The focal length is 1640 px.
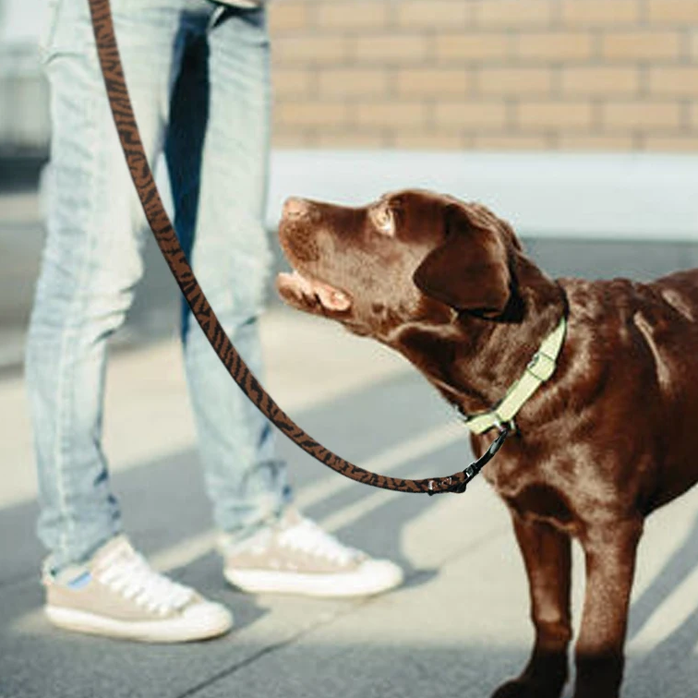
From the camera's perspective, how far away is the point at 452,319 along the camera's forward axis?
3181 mm

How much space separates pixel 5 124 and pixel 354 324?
695 inches

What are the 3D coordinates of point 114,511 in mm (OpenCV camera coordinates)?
(-569, 394, 3987)

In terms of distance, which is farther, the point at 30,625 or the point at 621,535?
the point at 30,625

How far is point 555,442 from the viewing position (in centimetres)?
315

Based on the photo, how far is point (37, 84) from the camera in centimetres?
1984

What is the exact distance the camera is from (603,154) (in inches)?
324

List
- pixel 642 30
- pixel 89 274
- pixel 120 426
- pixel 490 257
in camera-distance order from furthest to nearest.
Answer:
pixel 642 30 > pixel 120 426 > pixel 89 274 > pixel 490 257

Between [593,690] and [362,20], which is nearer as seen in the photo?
[593,690]

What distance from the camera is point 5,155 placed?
19.8 meters

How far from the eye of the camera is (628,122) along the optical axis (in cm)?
818

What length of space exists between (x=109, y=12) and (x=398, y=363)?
4.50 metres

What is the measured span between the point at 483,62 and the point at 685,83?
41.0 inches

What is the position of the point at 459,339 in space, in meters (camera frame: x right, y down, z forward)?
(0.22, -0.02, 3.19)

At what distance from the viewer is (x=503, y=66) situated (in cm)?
836

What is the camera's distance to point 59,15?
3.87 m

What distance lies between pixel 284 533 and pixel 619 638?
1326 mm

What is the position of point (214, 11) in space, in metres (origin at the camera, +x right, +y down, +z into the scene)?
(-0.33, -0.83, 4.00)

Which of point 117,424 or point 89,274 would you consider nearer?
point 89,274

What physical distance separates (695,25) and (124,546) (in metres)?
5.04

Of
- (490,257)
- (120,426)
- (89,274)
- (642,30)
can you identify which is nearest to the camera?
(490,257)

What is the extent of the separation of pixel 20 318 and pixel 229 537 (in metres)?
5.22

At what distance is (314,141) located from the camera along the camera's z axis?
8779mm
